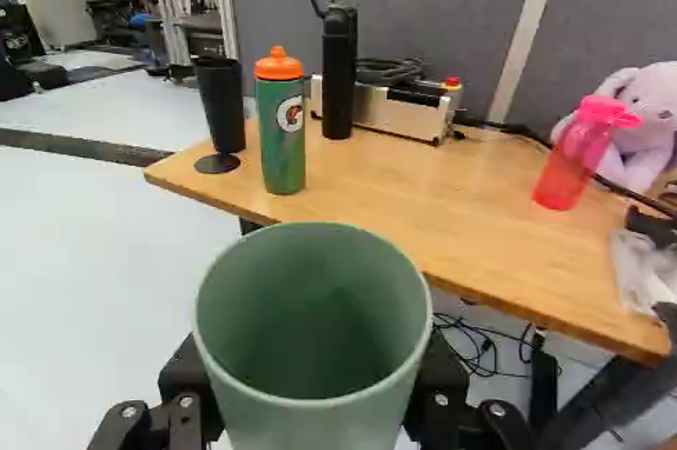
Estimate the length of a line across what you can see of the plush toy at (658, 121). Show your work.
Physical span ≈ 18.3 cm
Edges: (657, 63), (659, 173)
Span in the image = √((659 - 657)² + (173 - 63)²) = 110 px
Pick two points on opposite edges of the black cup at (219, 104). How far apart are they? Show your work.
Physical span ≈ 6.9 cm
Edges: (205, 106), (242, 102)
Span in the image = √((242 - 205)² + (106 - 102)²) = 37 px
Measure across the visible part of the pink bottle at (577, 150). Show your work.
Physical span ≈ 6.8 cm
Edges: (559, 136), (596, 166)
Span in the image = √((596 - 559)² + (166 - 136)²) = 48 px
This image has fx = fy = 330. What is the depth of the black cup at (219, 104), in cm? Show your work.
Distance = focal length · physical span / span in the image = 330 · 6.9 / 37 = 61.5 cm
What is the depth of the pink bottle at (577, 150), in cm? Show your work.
Distance = focal length · physical span / span in the image = 330 · 6.8 / 48 = 46.8 cm
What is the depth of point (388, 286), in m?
0.12
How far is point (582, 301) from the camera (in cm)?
39.0
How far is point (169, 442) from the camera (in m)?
0.11
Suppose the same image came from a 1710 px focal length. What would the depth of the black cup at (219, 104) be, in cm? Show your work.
Distance = focal length · physical span / span in the image = 1710 · 6.9 / 37 = 318.9 cm
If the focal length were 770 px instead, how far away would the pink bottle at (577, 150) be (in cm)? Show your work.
Distance = focal length · physical span / span in the image = 770 · 6.8 / 48 = 109.1 cm
